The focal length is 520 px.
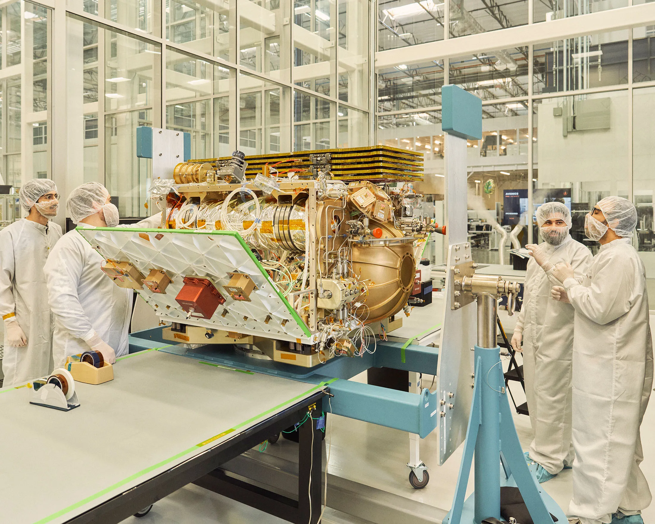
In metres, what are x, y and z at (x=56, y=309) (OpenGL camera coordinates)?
(-1.19, -0.21, -2.27)

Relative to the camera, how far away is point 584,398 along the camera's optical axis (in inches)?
93.3

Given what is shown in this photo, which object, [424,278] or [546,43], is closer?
[424,278]

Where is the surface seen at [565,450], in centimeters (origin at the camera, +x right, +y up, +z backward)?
(133, -106, -291)

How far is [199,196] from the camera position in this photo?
101 inches

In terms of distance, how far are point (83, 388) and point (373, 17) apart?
7634 mm

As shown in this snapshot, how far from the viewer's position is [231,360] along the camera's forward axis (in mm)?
2377

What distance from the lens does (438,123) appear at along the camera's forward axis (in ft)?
26.7

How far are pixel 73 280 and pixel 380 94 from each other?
6886 millimetres

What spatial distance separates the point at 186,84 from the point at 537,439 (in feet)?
14.4

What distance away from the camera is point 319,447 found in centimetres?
204

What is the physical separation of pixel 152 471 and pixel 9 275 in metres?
2.11

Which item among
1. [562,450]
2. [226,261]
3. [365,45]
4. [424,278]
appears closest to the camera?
[226,261]

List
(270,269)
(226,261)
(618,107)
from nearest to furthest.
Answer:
(226,261) < (270,269) < (618,107)

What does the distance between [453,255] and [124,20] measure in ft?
13.4

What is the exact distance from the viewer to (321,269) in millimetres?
2131

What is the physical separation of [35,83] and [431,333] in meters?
3.33

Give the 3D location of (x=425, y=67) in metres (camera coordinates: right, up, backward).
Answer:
(1.52, 3.00, -8.00)

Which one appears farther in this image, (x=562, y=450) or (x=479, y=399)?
(x=562, y=450)

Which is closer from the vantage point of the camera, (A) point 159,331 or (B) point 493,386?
(B) point 493,386

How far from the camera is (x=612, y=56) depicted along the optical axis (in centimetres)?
664

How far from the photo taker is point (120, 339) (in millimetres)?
2588

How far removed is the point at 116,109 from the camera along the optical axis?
441 centimetres
